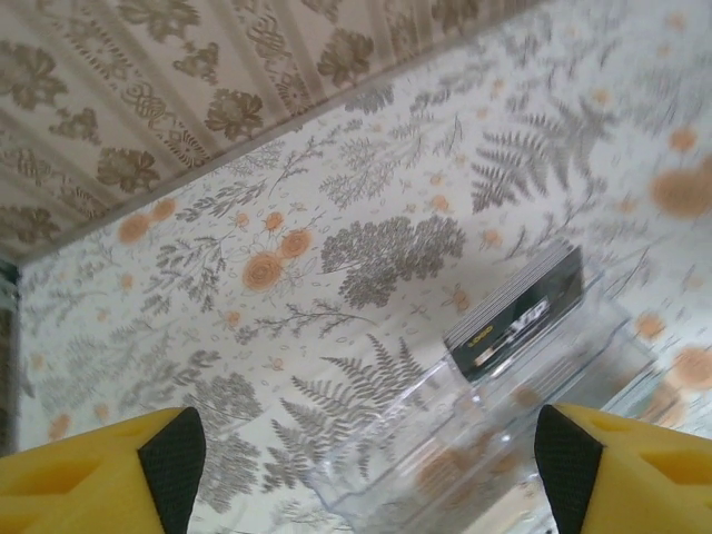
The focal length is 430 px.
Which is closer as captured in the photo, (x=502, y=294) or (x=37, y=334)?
(x=502, y=294)

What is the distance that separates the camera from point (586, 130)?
0.39 metres

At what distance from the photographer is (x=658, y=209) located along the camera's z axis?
0.35 m

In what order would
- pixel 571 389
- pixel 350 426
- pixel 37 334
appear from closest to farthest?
pixel 571 389
pixel 350 426
pixel 37 334

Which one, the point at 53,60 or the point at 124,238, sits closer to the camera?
the point at 53,60

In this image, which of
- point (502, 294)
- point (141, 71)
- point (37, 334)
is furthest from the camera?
point (37, 334)

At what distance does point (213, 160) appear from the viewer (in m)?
0.50

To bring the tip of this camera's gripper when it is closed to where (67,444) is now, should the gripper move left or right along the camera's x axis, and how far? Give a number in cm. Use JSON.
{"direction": "left", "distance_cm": 5.2}

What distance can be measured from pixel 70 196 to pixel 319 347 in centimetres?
36.3

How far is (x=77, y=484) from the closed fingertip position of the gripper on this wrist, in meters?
0.05

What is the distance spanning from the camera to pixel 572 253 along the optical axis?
227 mm

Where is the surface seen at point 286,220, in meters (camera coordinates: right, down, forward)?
(-0.074, -0.047, 0.437)

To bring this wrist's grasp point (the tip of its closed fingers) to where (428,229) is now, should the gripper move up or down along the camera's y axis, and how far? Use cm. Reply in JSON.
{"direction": "up", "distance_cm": 6.9}

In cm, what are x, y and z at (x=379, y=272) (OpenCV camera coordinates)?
(1.8, 0.4, 38.5)

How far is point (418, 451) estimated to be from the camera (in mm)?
314

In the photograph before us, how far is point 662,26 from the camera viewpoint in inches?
16.68

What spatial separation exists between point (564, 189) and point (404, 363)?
0.20m

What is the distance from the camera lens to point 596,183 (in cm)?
36.9

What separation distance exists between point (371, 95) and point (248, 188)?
6.75 inches

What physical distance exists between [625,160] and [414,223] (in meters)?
0.19

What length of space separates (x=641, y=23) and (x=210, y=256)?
494mm

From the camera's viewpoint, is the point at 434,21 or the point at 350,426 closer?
the point at 350,426

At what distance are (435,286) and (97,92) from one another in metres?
0.37

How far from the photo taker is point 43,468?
0.226 feet

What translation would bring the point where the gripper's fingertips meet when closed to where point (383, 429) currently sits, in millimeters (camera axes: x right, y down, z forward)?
(16, 88, 233)

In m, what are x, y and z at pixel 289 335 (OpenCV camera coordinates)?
(-0.061, 0.059, 0.380)

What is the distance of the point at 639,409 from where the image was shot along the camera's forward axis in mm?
291
